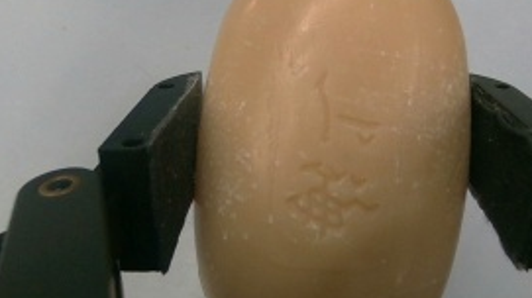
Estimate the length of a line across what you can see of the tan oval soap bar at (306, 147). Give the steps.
True size: about 5.6 cm
Edges: (201, 147), (468, 147)
Apparent size = 468 - 201 = 267 px
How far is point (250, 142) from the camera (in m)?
0.08
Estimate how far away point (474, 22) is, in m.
0.18
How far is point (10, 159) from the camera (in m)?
0.17
